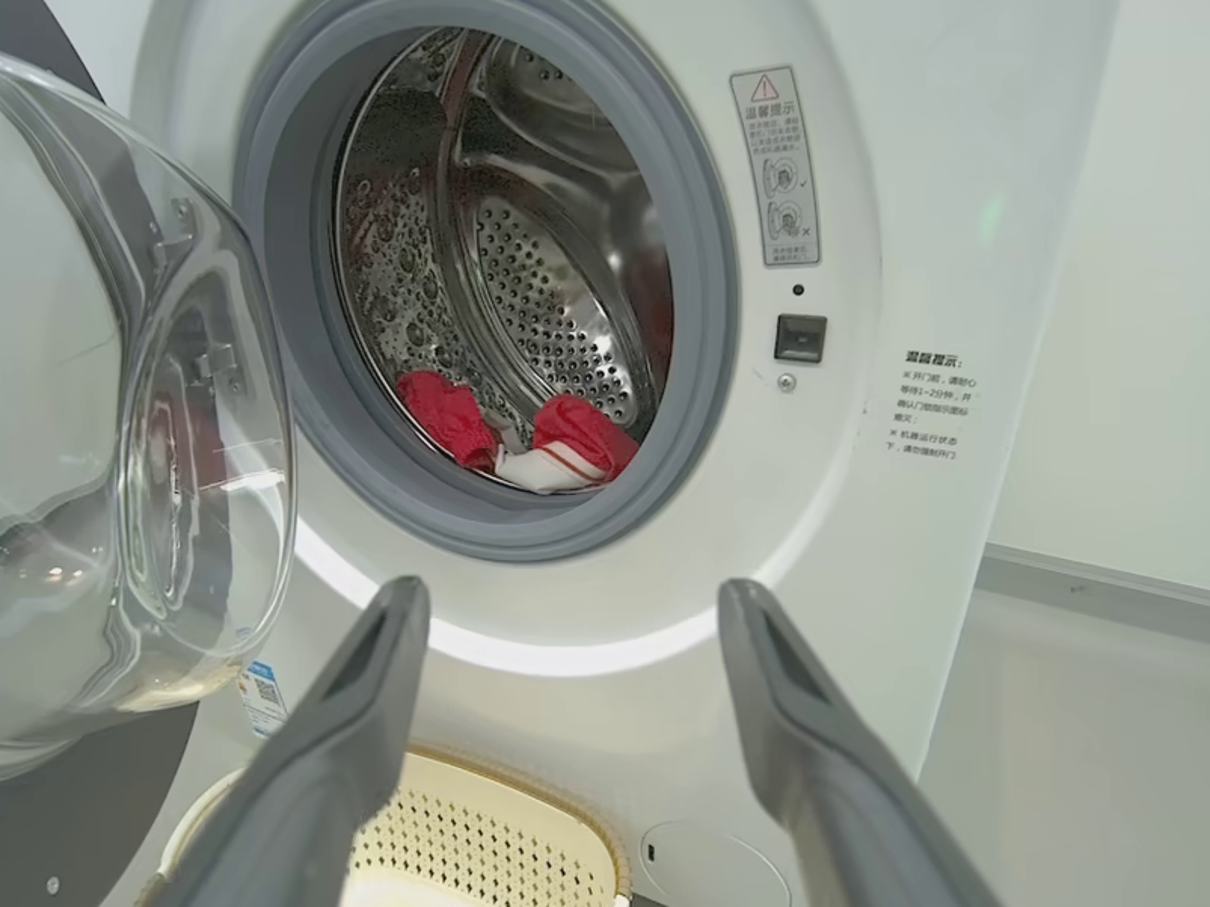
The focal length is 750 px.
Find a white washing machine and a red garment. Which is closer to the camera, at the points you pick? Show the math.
White washing machine: pixel (807, 482), depth ≈ 35.3 cm
Red garment: pixel (439, 402), depth ≈ 54.7 cm
Compare the depths: 35.3 < 54.7
Closer to the camera: white washing machine
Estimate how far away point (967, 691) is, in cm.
75.9
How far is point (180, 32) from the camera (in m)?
0.393
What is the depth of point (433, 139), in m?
0.686
